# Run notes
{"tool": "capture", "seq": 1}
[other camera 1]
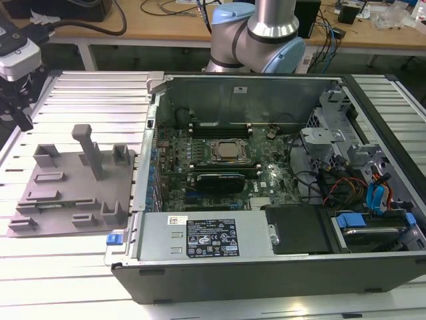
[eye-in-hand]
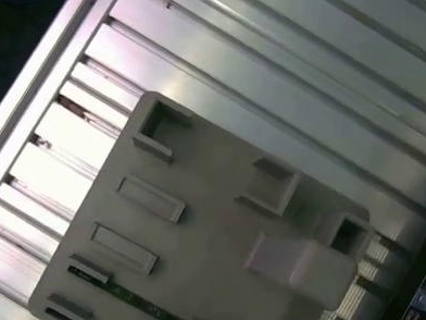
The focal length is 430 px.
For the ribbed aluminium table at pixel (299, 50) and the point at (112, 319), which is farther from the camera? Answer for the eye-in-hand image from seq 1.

The ribbed aluminium table at pixel (299, 50) lies farther out.

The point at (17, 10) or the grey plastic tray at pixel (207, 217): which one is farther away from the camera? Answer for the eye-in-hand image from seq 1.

Probably the point at (17, 10).

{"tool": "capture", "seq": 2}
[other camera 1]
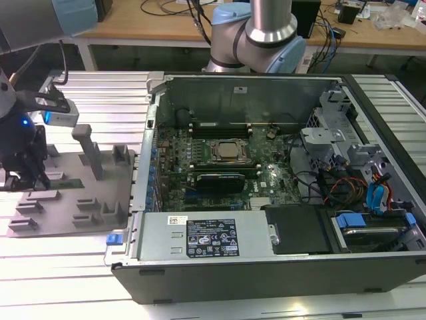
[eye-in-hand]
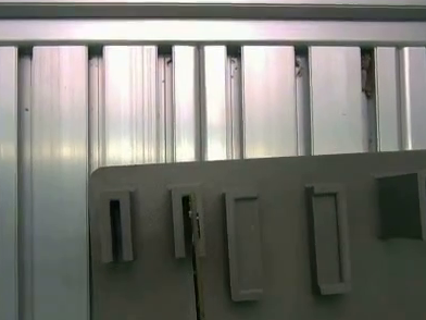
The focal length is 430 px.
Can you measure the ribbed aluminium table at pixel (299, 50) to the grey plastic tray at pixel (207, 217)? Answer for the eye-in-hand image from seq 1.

I'd say 16 centimeters.

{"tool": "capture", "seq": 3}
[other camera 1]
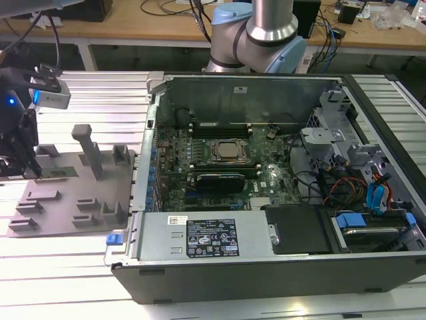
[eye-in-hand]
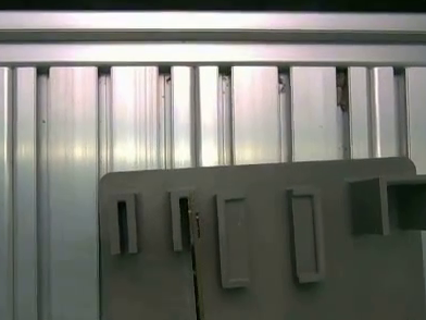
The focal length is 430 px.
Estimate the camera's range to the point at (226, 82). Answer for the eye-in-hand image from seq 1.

Maybe 38 centimeters.

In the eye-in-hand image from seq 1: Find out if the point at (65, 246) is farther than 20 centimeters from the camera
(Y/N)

Y.

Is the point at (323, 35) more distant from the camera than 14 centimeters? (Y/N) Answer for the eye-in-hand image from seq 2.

Y.

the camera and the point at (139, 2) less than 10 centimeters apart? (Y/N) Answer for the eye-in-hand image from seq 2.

N.

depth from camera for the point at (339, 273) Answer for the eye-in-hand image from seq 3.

Maybe 28 centimeters.

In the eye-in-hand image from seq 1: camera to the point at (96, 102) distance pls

About 36 centimeters.

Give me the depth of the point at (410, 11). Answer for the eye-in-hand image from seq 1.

Close to 40 centimeters.

